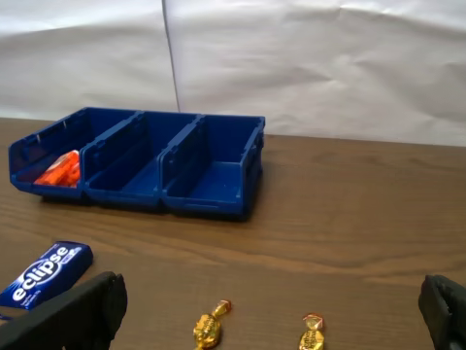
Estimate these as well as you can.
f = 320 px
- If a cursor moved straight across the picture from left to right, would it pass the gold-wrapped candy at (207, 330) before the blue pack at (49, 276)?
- No.
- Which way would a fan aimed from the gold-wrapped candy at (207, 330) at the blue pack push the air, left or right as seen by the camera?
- Left.
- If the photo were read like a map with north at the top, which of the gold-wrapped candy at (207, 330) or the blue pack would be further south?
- The gold-wrapped candy.
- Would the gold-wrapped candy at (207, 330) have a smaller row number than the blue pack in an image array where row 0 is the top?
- No.
